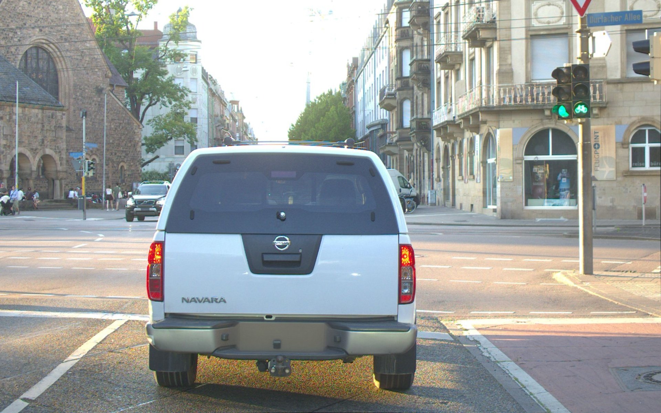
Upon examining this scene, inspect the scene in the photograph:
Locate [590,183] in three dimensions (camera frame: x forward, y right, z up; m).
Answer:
(48.12, 10.68, 0.76)

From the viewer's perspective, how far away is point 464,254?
22878 millimetres

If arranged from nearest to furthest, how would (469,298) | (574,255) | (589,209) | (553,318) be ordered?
(553,318), (469,298), (574,255), (589,209)

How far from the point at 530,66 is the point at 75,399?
42.7 metres

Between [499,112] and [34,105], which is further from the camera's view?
[34,105]

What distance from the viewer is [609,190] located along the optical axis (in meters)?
47.8

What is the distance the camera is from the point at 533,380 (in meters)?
9.07

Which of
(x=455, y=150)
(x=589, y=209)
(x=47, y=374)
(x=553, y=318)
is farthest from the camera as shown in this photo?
(x=455, y=150)

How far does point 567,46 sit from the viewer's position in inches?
1916

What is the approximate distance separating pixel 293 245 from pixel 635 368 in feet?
11.5

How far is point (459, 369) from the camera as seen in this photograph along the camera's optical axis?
31.9 ft

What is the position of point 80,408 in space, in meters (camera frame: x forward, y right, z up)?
(7.84, -1.65, -1.36)

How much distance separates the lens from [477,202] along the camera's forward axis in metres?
59.2

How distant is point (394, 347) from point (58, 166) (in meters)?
73.7

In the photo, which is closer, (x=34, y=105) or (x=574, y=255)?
(x=574, y=255)

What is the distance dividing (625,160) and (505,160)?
16.8 feet

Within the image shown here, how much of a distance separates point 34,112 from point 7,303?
6247 cm

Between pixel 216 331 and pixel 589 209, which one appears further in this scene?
pixel 589 209

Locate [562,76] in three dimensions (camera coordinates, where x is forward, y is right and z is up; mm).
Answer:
(48673, 9655, 5142)

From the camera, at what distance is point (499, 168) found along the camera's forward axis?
54.1 meters

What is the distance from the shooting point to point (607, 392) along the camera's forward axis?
27.7ft

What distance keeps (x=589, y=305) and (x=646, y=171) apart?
1359 inches

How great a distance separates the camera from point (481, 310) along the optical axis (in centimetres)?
1372
